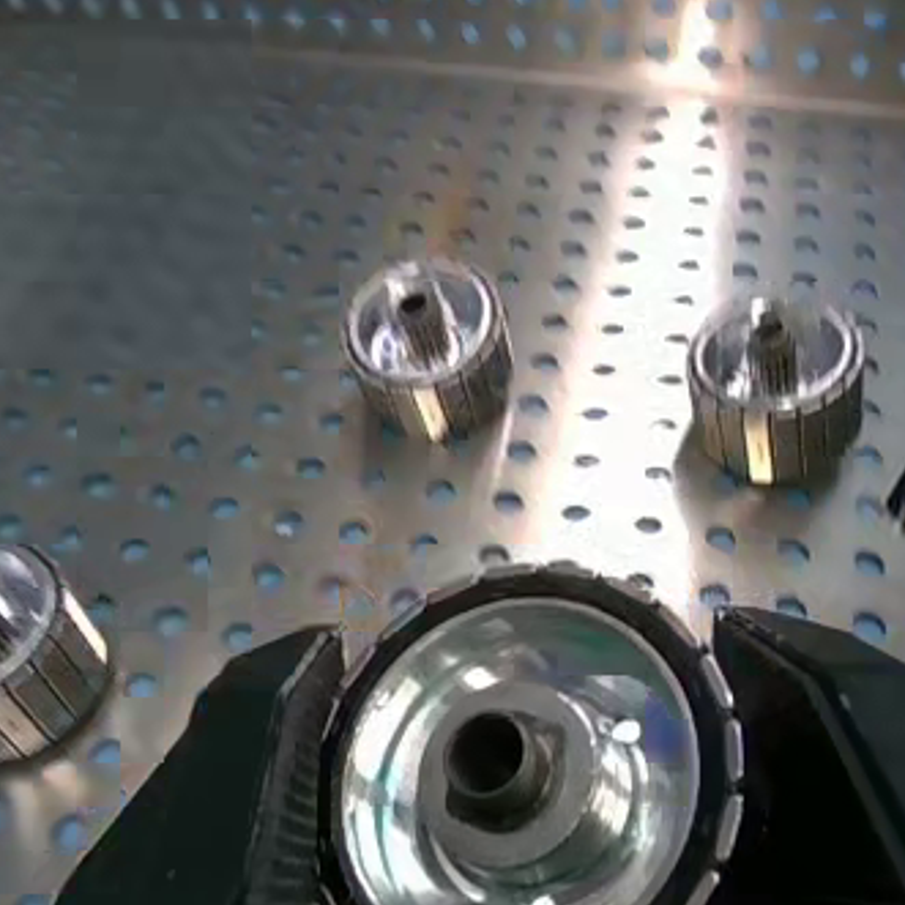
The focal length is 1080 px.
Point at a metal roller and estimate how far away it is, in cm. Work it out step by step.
Location: (775, 365)
Edges: (776, 299), (776, 482)
Span in the image = 482 − 299 = 183 px
True span ≈ 4.0 cm
Distance from the camera = focal length × true span ÷ span in the image = 1080 × 4.0 ÷ 183 = 23.6 cm
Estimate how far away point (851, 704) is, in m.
0.07
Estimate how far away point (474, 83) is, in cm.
34.2
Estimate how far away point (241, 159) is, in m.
0.33
